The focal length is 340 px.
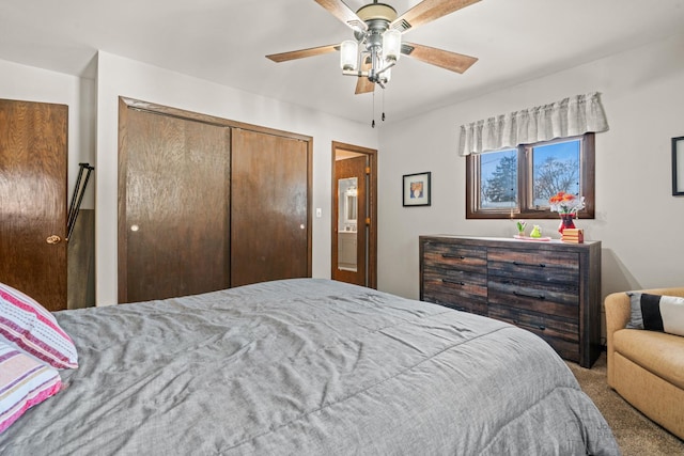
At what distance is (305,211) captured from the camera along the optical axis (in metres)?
4.10

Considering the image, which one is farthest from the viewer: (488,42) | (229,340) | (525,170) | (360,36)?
(525,170)

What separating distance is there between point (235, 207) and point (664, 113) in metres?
3.76

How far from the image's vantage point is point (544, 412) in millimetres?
1051

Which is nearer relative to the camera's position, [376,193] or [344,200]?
[376,193]

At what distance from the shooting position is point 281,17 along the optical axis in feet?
7.43

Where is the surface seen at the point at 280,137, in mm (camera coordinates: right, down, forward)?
(-706, -1044, 3900)

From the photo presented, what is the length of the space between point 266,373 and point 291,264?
310cm

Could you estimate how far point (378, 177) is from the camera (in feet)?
16.0

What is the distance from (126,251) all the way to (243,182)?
1.27 m

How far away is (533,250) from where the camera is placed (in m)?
2.77

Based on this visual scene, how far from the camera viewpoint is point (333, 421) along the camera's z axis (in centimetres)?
73

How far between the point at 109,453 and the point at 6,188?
3155mm

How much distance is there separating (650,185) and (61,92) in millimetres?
5058

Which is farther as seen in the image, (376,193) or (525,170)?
(376,193)

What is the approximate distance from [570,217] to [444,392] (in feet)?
8.62

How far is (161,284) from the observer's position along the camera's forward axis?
10.3 ft

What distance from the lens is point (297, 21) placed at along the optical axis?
2303 millimetres

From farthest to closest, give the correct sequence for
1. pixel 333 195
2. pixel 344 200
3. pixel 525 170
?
pixel 344 200 → pixel 333 195 → pixel 525 170

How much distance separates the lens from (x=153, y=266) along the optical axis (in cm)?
308

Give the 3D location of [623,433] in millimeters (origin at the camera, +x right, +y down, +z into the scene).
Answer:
(1439, 1048, 1734)

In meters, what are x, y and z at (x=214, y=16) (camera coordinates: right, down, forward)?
(-0.86, -1.42, 2.28)
